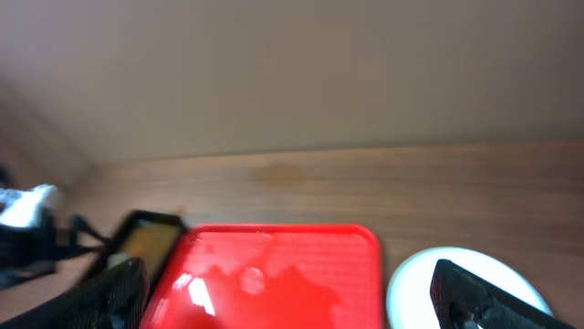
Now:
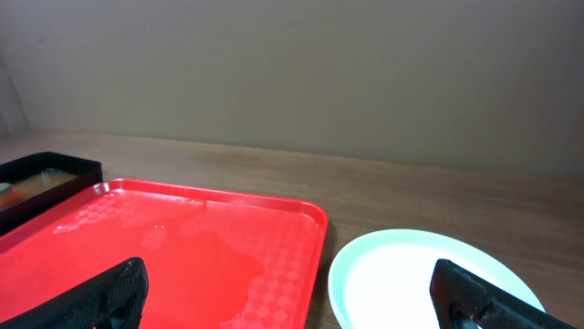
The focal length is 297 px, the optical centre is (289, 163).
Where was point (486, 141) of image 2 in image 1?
[514, 113]
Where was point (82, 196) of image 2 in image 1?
[181, 249]
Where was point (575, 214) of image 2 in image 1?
out of view
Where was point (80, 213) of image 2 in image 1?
[185, 265]
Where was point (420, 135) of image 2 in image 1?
[447, 119]
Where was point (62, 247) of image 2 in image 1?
[191, 301]
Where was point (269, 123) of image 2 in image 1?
[301, 131]
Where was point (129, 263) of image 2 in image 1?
on the gripper
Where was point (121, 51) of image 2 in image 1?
[147, 96]
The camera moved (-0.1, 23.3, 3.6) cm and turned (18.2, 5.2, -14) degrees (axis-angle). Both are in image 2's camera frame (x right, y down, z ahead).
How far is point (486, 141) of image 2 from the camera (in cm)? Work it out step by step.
Match in image 1: (514, 113)
Lens distortion: small
Corrected for the turn = (514, 113) rotated by (-18.2, -5.2, 14) degrees = (473, 258)
Parallax in y = 258 - 141 = 117 px
Pixels from centre = 258 - 163 = 95 px
Depth = (focal length * move down - pixels from centre * move ahead) / parallax = (297 * 23.3 - 95 * 3.6) / 117 = (6920.1 - 342) / 117 = 6578.1 / 117 = 56.2 cm
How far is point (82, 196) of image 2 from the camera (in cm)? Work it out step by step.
Match in image 1: (181, 249)
Lens distortion: small
Corrected for the turn = (181, 249) rotated by (-18.2, -5.2, 14) degrees = (96, 331)
Parallax in y = 331 - 196 = 135 px
Pixels from centre = 331 - 163 = 168 px
Depth = (focal length * move down - pixels from centre * move ahead) / parallax = (297 * 23.3 - 168 * 3.6) / 135 = (6920.1 - 604.8) / 135 = 6315.3 / 135 = 46.8 cm
